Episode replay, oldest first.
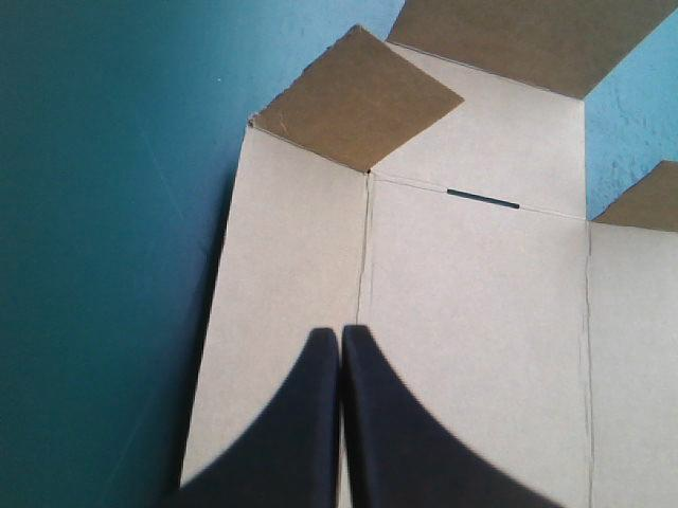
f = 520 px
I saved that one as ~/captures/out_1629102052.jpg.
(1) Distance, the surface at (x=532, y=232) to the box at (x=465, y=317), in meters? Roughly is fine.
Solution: Estimated: 0.09 m.
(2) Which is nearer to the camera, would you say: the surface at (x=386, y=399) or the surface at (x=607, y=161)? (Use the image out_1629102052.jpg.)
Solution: the surface at (x=386, y=399)
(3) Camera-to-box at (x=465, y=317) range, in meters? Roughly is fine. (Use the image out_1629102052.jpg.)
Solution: Its depth is about 0.36 m.
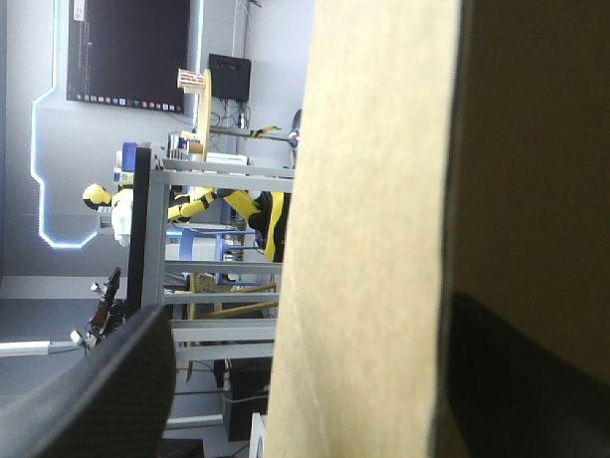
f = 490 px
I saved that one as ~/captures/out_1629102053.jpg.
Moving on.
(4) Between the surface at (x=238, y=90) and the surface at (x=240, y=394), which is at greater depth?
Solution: The surface at (x=238, y=90) lies farther out.
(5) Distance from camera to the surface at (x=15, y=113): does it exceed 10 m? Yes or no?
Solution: No.
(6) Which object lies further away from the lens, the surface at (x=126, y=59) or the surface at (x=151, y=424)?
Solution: The more distant is the surface at (x=126, y=59).
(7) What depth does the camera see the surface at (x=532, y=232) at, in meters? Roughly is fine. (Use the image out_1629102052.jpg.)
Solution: 0.40 m or so.
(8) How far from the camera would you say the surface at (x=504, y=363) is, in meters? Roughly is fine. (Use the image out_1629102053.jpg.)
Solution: It's 0.09 m away.
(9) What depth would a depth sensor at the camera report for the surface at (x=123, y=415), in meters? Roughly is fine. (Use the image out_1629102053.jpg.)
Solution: It's about 0.09 m away.
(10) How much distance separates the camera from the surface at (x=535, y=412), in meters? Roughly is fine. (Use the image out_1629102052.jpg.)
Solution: Depth: 0.36 m.
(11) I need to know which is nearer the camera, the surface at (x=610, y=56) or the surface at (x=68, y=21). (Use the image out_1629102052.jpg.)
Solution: Should be the surface at (x=68, y=21).
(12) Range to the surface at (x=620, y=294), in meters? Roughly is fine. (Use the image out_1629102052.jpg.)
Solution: Around 0.40 m.
